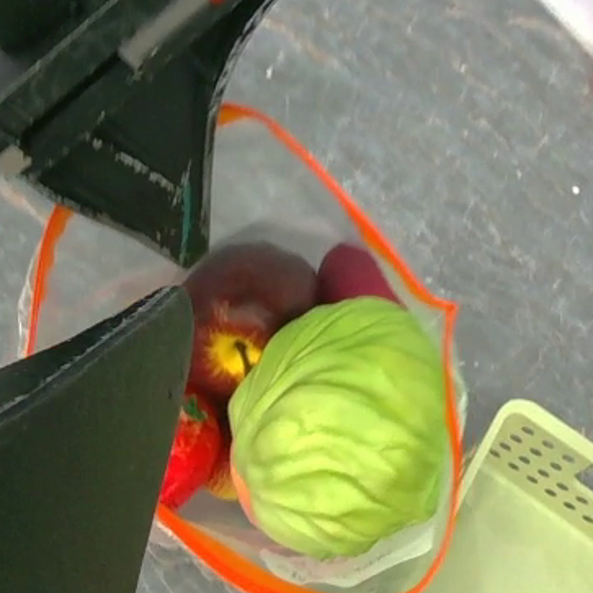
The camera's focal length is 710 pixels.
The green cabbage at (x=337, y=407) — how wide is it in reality? -> 0.078 m.
Estimate the distance from the camera to the green cabbage at (x=337, y=407). -> 0.240 m.
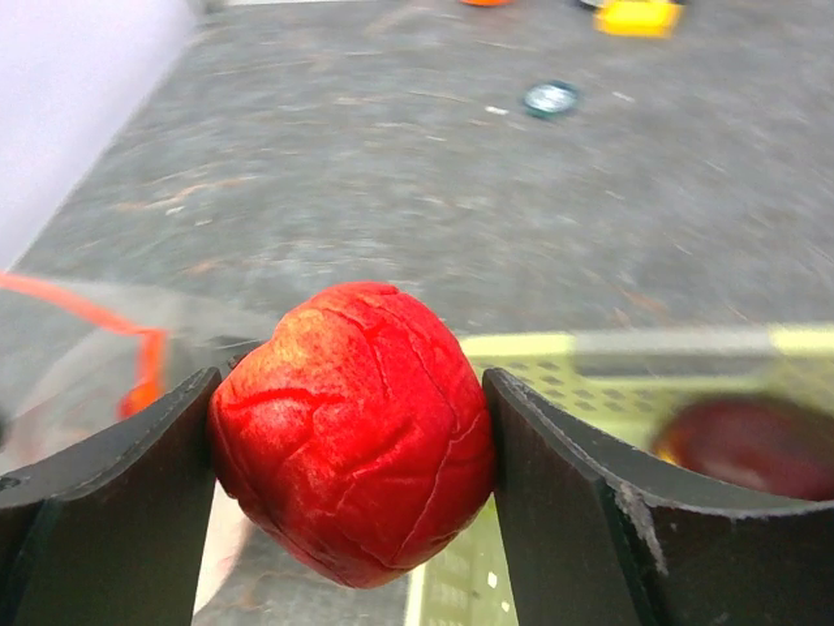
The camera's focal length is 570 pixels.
The wrinkled red fruit at (x=349, y=424) — how wide is it in reality? -> 0.058 m.
Estimate the distance from the camera to the wrinkled red fruit at (x=349, y=424). -> 0.108 m.
